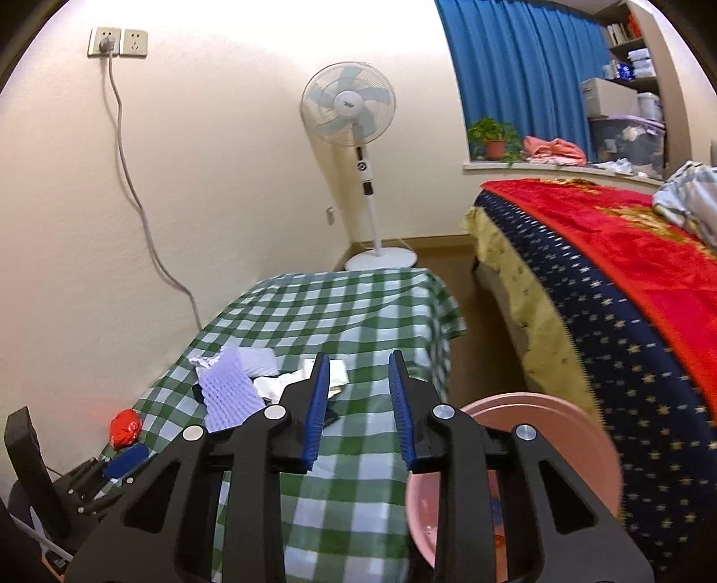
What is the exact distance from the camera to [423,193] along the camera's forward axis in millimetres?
1474

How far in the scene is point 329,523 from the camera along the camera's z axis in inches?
7.36

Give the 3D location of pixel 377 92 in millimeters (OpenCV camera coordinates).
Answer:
(87, -916, 1000)

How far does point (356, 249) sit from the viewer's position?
167.7 centimetres

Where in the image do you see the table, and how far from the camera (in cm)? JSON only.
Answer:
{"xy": [358, 314], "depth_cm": 50.9}

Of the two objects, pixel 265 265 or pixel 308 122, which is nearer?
pixel 265 265

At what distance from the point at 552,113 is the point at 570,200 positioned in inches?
69.39

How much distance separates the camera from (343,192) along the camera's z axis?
1.55m

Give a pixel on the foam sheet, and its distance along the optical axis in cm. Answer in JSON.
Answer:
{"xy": [228, 395], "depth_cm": 30.2}

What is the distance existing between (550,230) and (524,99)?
78.35 inches

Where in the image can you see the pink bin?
(573, 448)

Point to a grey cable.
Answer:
[135,197]

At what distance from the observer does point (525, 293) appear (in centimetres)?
50.0

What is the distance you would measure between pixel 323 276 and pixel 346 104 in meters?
0.85

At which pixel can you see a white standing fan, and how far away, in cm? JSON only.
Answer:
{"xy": [354, 117], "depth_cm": 106.2}

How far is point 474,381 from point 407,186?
1148mm

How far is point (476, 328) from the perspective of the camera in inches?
36.70

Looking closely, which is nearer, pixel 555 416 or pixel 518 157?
pixel 555 416

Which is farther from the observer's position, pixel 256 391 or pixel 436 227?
pixel 436 227

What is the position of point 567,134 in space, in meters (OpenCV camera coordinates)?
(1.712, -1.309, 1.463)

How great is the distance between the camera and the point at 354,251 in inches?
64.98

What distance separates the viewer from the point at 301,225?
108.3cm
